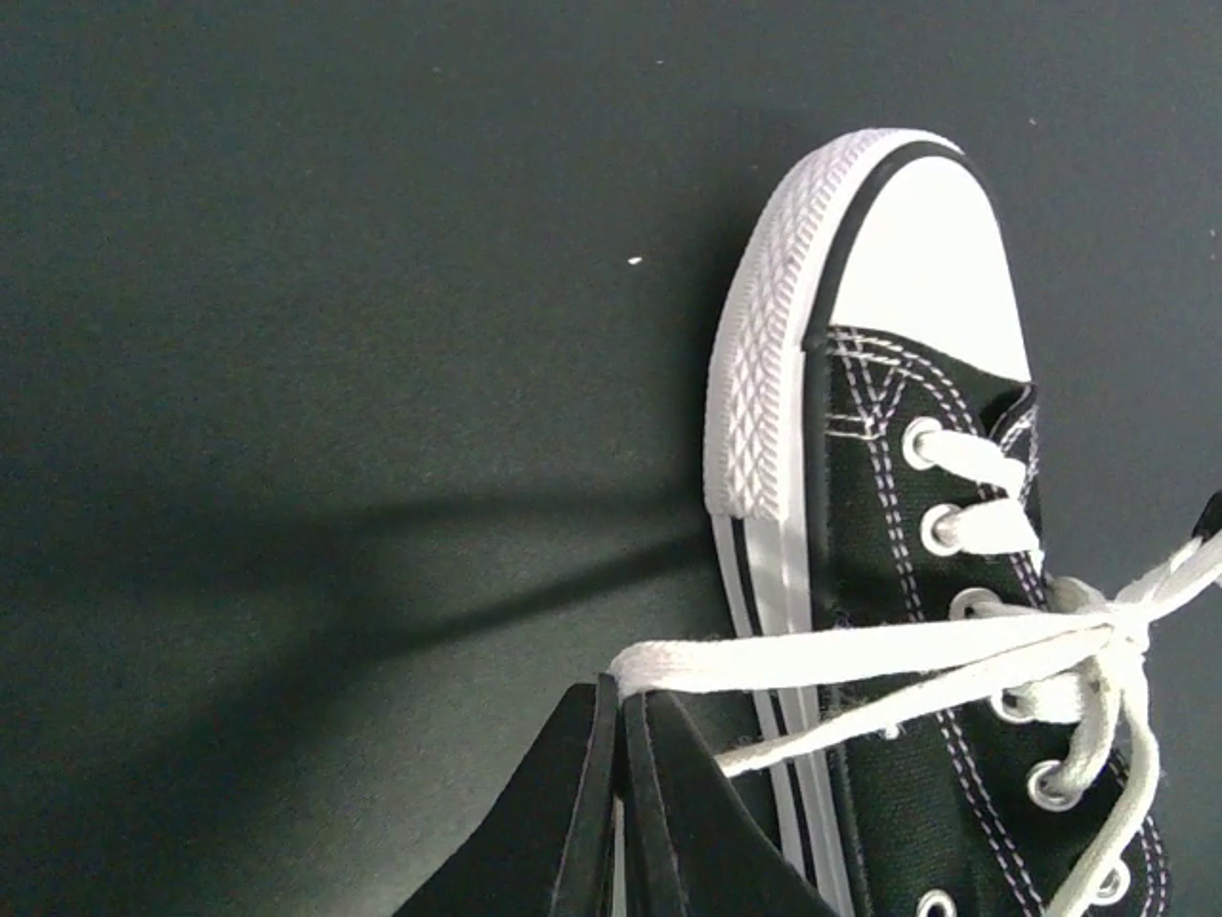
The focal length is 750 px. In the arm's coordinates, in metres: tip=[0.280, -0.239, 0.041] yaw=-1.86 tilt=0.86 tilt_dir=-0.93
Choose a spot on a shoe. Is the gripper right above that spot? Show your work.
Shoe: pixel (871, 444)
Going straight down, the gripper lands at: (498, 700)
Gap right in the picture ≈ 0.053 m
Gap up in the picture ≈ 0.044 m
Picture right, in the arm's axes = (cos(yaw), sin(yaw)) = (cos(-1.86), sin(-1.86)) = (-0.285, -0.958)
Picture up, in the arm's axes = (-sin(yaw), cos(yaw)) = (0.958, -0.285)
Move = gap right * picture right + gap up * picture up = 0.053 * (-0.285, -0.958) + 0.044 * (0.958, -0.285) = (0.027, -0.063) m
Target = tip + move = (0.280, -0.239) + (0.027, -0.063) = (0.307, -0.302) m
Distance to move = sqrt(0.027^2 + (-0.063)^2) = 0.069 m
Lined up (within 0.02 m)? 0.069 >= 0.02, so no
